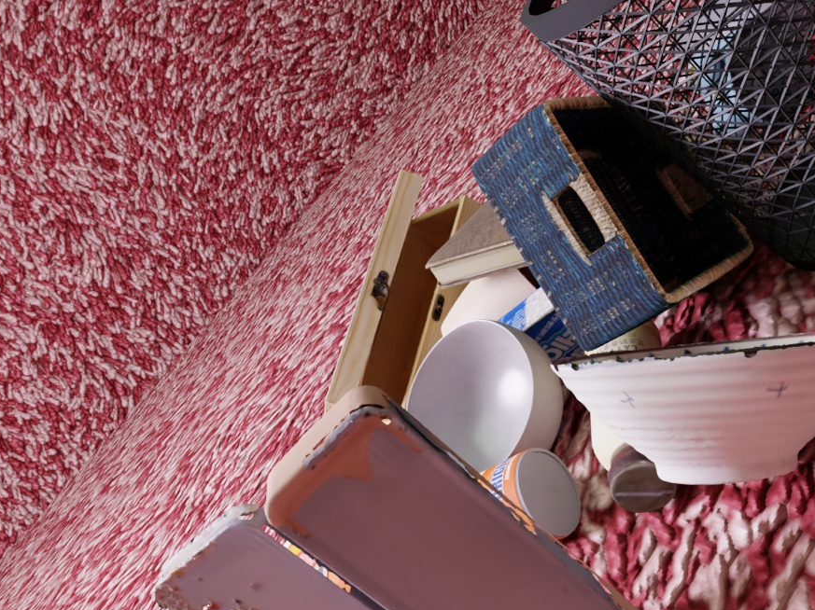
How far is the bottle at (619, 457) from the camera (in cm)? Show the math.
Endpoints: (621, 335), (638, 512)
Real size ~ 11.8 cm
Apparent size = sqrt((638 - 621)**2 + (512 - 335)**2) = 178 px
Focal length ~ 860 px
Depth = focal length * real size / apparent size = 860 * 11.8 / 178 = 57.0 cm
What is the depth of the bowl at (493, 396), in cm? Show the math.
Endpoints: (433, 345), (551, 446)
Real size ~ 12.2 cm
Apparent size = sqrt((551 - 433)**2 + (446 - 345)**2) = 155 px
Depth = focal length * real size / apparent size = 860 * 12.2 / 155 = 67.7 cm
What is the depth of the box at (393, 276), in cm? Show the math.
Endpoints: (404, 171), (327, 409)
Real size ~ 25.7 cm
Apparent size = sqrt((404 - 327)**2 + (409 - 171)**2) = 250 px
Depth = focal length * real size / apparent size = 860 * 25.7 / 250 = 88.4 cm
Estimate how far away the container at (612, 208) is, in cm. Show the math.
Endpoints: (545, 101), (675, 304)
Real size ~ 16.4 cm
Apparent size = sqrt((675 - 545)**2 + (304 - 101)**2) = 241 px
Depth = focal length * real size / apparent size = 860 * 16.4 / 241 = 58.5 cm
